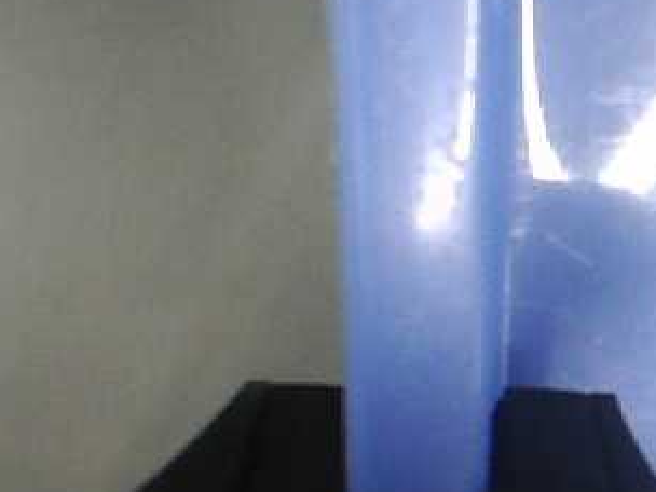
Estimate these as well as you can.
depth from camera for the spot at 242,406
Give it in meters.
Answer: The spot at 242,406 sits about 0.105 m away.
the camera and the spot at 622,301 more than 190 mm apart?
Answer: No
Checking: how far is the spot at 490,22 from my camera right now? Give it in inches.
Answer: Roughly 3.5 in.
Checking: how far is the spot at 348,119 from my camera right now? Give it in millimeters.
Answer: 90 mm.
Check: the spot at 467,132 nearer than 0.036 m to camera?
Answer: No
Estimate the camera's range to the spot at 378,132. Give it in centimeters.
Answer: It's 8.9 cm away.
